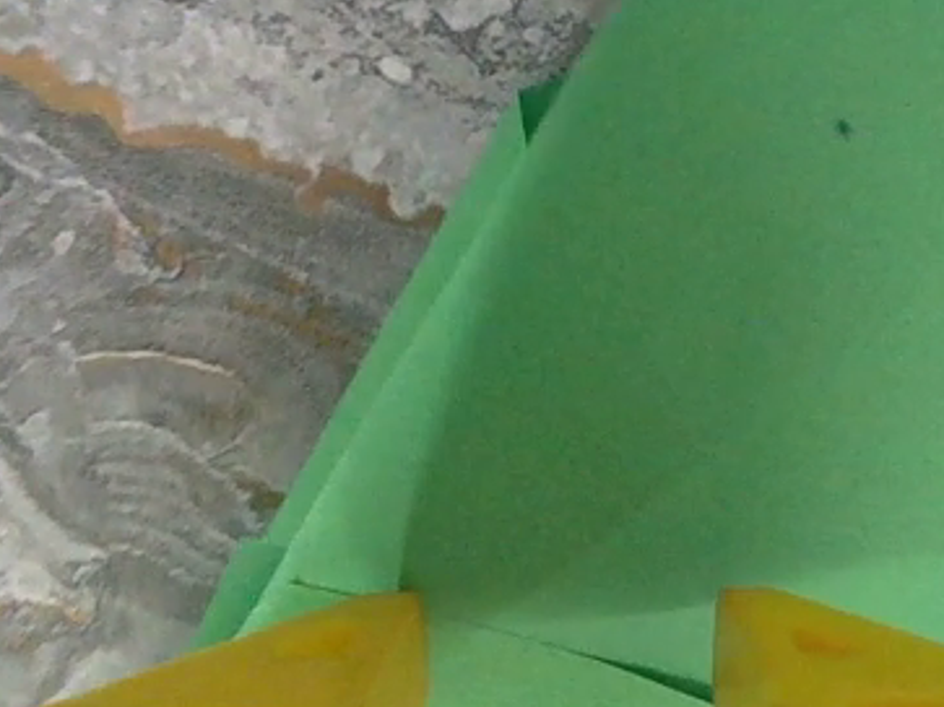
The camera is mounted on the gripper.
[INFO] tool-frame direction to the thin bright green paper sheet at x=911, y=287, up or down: up
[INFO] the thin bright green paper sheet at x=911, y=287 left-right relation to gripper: right
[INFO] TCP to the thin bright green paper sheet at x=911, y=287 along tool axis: 13mm
